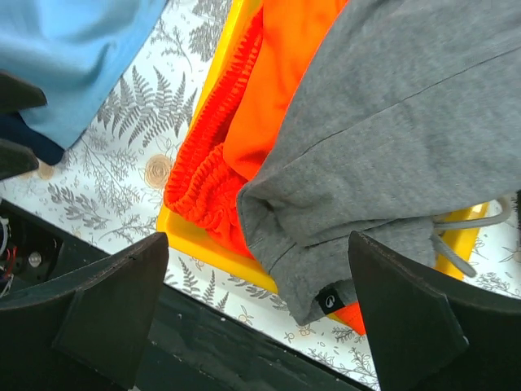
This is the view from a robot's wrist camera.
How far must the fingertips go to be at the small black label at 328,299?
11.2 centimetres
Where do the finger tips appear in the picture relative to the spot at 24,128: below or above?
below
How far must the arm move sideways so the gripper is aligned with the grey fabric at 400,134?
7.7 centimetres to the right
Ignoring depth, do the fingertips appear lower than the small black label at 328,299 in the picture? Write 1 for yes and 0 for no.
0
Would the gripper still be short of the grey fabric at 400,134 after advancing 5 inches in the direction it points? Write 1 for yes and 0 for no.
0
